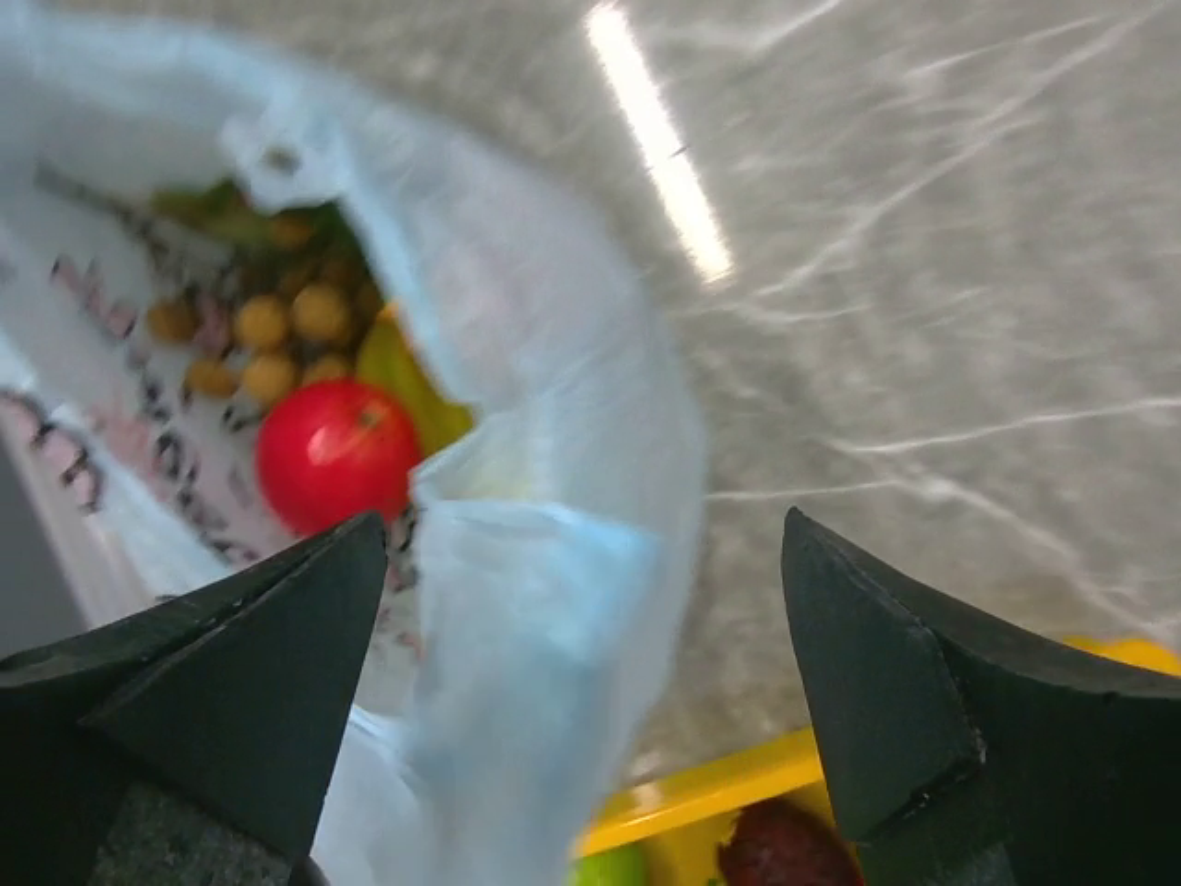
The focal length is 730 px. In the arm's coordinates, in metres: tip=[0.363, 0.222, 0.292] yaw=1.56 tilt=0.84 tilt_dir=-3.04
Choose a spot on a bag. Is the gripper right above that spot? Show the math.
Bag: at (556, 526)
Spot straight below the gripper: (660, 452)
Offset right in the image ≈ -0.017 m
Offset up in the image ≈ -0.009 m
Image right, in the arm's axes = (cos(yaw), sin(yaw)) = (cos(1.56), sin(1.56)) = (0.011, 1.000)
Image up, in the arm's axes = (-sin(yaw), cos(yaw)) = (-1.000, 0.011)
Move = offset right · image right + offset up · image up = -0.017 · (0.011, 1.000) + (-0.009) · (-1.000, 0.011) = (0.009, -0.017) m
Target = tip + move = (0.363, 0.222) + (0.009, -0.017) = (0.372, 0.205) m
Length of the move = √(0.009² + (-0.017)²) = 0.019 m
Lined up (within 0.02 m)? 0.019 < 0.02, so yes
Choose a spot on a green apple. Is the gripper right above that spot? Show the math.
Green apple: at (613, 859)
Spot straight below the gripper: (660, 452)
Offset right in the image ≈ -0.022 m
Offset up in the image ≈ -0.223 m
Image right, in the arm's axes = (cos(yaw), sin(yaw)) = (cos(1.56), sin(1.56)) = (0.011, 1.000)
Image up, in the arm's axes = (-sin(yaw), cos(yaw)) = (-1.000, 0.011)
Move = offset right · image right + offset up · image up = -0.022 · (0.011, 1.000) + (-0.223) · (-1.000, 0.011) = (0.223, -0.024) m
Target = tip + move = (0.363, 0.222) + (0.223, -0.024) = (0.586, 0.198) m
Length of the move = √(0.223² + (-0.024)²) = 0.224 m
Lined up (within 0.02 m)? 0.224 ≥ 0.02, so no
